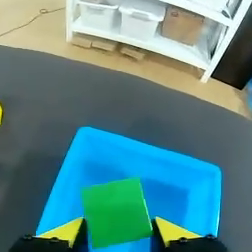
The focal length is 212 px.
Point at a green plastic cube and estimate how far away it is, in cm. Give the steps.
Location: (117, 212)
Edge pixels: (85, 220), (146, 205)
Span in pixels = sqrt((146 - 85)^2 + (220 - 205)^2) = 63 px
Actual span ≈ 3.5 cm
Depth = focal length * actual span / span in pixels = 212 * 3.5 / 63 = 11.8 cm
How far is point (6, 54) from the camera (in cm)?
36.4
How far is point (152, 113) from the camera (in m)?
0.342
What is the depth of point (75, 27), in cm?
137.6
